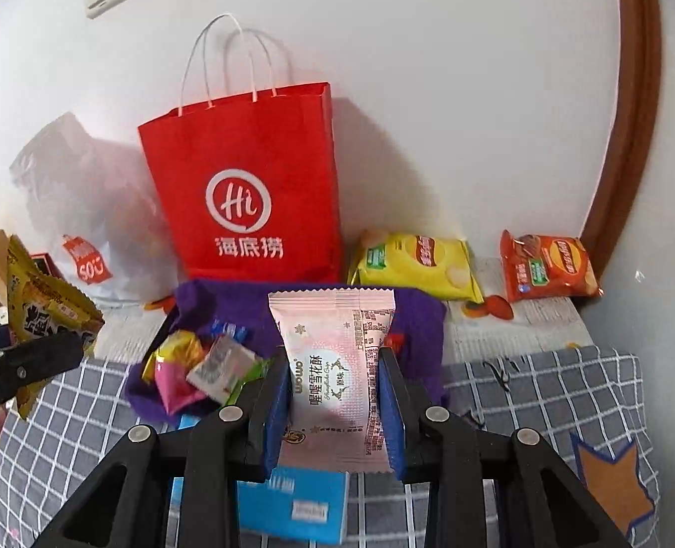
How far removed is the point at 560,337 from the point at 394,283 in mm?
256

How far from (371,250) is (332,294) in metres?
0.308

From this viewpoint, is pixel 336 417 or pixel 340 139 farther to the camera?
pixel 340 139

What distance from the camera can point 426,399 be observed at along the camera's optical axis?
8.5 centimetres

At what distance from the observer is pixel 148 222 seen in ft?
1.275

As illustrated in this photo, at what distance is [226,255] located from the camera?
15.55 inches

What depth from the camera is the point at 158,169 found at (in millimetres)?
313

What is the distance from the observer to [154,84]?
32.1cm

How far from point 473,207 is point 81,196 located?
22.26 inches

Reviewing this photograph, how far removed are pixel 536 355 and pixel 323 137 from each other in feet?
1.150

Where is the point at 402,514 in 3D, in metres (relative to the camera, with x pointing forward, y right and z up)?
(0.206, 0.058, -0.212)

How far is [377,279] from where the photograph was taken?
0.403 meters

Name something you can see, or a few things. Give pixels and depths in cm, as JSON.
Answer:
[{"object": "pink packet", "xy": [335, 377], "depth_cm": 10.3}, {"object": "purple bin", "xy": [238, 303], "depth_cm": 41.5}]

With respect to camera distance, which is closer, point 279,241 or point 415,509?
point 415,509

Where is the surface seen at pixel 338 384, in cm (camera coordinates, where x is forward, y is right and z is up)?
(10.2, 0.0, -3.8)

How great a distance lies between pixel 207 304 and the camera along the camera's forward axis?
16.08 inches

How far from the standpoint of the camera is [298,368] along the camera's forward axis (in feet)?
0.346

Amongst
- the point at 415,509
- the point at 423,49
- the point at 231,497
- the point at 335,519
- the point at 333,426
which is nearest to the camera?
the point at 231,497
